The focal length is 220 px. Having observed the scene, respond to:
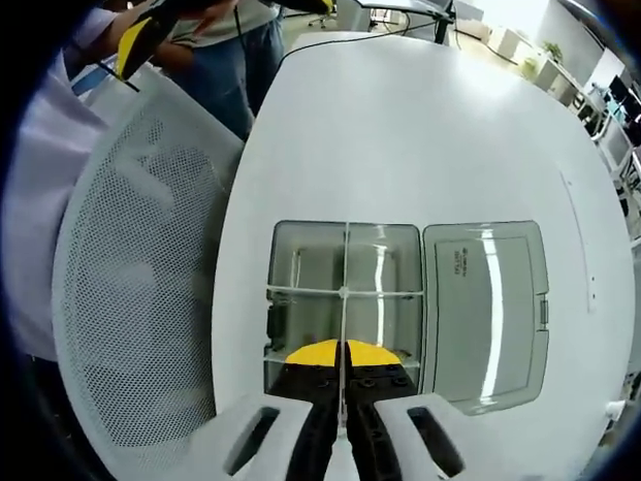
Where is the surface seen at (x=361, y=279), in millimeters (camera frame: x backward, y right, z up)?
(-195, 38, -36)

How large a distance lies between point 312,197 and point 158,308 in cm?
20.9

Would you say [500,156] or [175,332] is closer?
[175,332]

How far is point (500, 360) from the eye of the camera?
4.28 inches

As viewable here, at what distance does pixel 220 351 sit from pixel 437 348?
0.20 metres

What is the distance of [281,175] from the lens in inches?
9.46

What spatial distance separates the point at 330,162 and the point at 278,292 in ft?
0.52

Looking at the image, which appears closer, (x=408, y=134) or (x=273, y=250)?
(x=273, y=250)

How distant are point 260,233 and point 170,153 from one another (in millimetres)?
144

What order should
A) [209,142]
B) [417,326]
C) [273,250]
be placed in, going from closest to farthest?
[417,326] → [273,250] → [209,142]

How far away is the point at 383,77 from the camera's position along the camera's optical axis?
295 mm

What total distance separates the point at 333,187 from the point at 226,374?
229mm

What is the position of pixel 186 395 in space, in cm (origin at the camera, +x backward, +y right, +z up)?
(-16.4, -15.7, -17.4)

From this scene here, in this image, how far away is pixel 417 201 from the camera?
0.705 ft

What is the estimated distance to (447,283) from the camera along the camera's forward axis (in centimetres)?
15.0

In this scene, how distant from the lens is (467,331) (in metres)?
0.13

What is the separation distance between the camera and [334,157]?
24.2 cm

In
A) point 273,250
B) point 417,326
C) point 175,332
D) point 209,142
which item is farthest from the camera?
point 209,142

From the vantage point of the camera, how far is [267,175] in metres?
0.24

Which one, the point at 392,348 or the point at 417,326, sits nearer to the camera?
the point at 417,326

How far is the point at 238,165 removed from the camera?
10.64 inches

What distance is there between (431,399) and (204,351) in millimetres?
249

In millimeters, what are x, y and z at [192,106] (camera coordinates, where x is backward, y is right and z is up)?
(-191, -157, 160)
